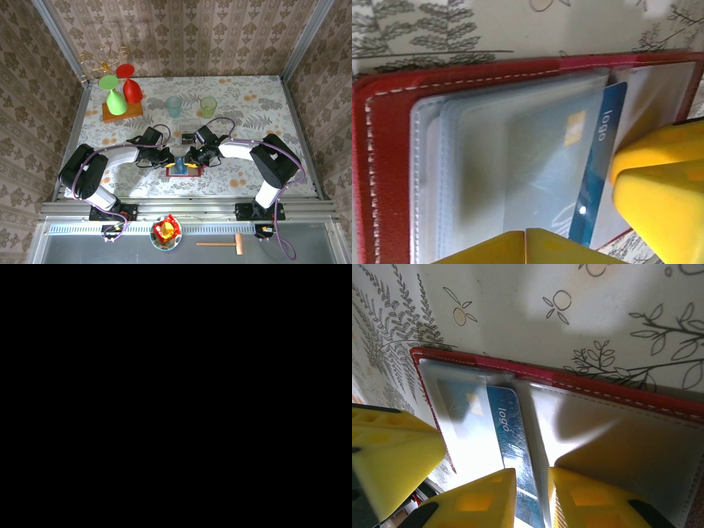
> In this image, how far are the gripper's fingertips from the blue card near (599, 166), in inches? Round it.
2
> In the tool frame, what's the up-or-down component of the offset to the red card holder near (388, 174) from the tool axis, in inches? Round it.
1 up
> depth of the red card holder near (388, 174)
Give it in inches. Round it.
3
